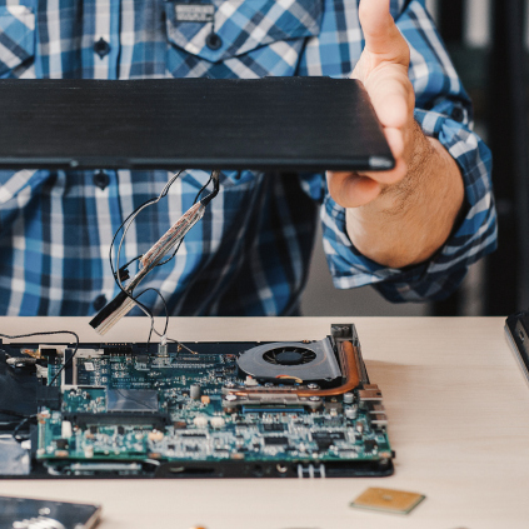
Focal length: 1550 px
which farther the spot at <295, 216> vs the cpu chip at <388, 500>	The spot at <295, 216>
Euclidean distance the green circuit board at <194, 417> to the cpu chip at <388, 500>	134 millimetres
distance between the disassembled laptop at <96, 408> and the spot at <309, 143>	217 millimetres
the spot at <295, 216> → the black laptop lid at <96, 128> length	527 millimetres
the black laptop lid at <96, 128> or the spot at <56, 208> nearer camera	The black laptop lid at <96, 128>
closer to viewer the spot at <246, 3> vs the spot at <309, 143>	The spot at <309, 143>
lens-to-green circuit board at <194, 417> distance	975 millimetres
